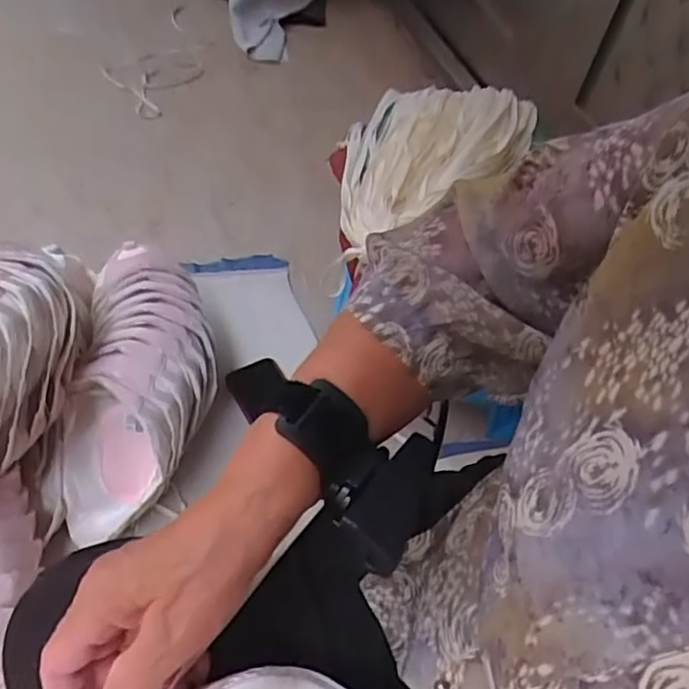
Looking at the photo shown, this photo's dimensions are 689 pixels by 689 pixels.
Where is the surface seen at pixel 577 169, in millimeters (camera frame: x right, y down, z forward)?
(106, -80, 289)

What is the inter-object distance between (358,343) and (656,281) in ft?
0.440

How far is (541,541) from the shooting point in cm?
24.0

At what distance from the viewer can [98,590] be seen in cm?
27.0

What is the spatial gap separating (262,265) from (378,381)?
33.91 inches

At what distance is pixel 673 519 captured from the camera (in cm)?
20.9

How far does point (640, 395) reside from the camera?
0.234 meters

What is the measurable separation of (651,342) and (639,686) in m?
0.116

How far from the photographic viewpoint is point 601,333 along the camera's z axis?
0.846 feet

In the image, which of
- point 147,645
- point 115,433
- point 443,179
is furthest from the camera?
point 115,433

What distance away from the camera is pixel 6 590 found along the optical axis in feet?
2.136

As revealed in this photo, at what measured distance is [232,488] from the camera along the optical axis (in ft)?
0.961

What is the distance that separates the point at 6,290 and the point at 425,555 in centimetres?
53.6

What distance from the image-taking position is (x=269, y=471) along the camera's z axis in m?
0.290

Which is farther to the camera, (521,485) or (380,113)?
(380,113)

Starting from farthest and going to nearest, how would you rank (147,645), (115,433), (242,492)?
(115,433)
(242,492)
(147,645)

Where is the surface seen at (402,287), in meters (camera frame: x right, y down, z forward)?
(0.029, -0.028, 0.319)

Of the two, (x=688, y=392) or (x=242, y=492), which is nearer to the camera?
(x=688, y=392)

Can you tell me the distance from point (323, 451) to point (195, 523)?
0.067m

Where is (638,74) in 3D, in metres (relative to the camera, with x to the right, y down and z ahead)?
(0.467, -0.429, 1.007)

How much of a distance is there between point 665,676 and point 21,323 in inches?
25.55

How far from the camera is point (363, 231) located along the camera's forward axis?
69.9 cm

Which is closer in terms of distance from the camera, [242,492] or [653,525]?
[653,525]
